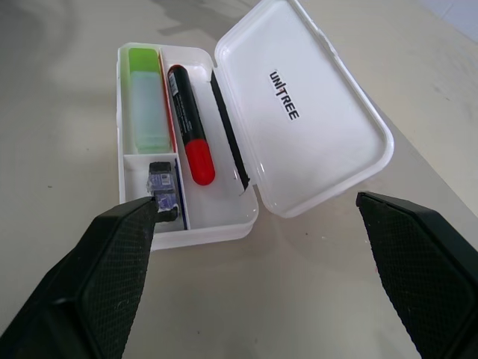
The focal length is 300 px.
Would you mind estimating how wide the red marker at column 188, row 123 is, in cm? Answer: Looks like 1.7 cm.
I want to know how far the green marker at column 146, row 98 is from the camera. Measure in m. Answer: Looks like 0.244 m.
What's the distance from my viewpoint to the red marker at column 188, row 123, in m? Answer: Maybe 0.226 m.
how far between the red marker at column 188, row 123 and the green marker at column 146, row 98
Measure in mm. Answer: Around 48 mm, point to point.
